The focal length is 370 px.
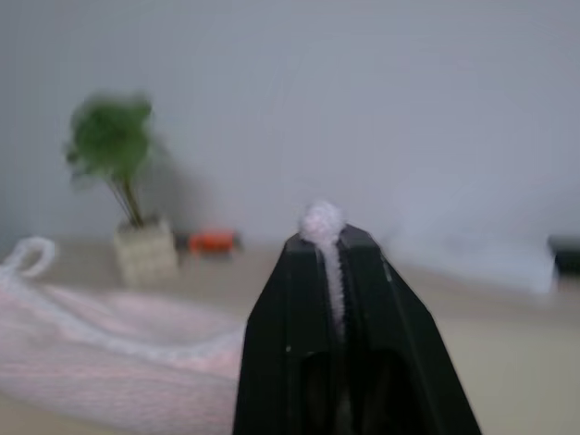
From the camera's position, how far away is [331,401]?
63 millimetres

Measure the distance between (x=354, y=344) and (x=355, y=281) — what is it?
0.037 ft

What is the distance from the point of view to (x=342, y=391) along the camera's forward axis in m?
0.068

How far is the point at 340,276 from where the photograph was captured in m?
0.079

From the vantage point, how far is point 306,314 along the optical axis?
63 millimetres

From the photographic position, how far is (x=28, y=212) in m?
0.796

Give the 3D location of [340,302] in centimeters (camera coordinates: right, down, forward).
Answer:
(1.0, 1.7, 7.5)

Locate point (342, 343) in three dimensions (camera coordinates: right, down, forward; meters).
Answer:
(0.010, 0.024, 0.069)

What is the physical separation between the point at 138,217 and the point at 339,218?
1.770 ft

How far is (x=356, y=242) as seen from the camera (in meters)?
0.079

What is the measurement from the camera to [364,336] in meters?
0.061

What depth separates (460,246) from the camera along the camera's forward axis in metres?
0.553

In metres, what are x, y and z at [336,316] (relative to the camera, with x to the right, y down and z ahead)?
(0.009, 0.020, 0.073)

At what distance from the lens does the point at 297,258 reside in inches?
2.95
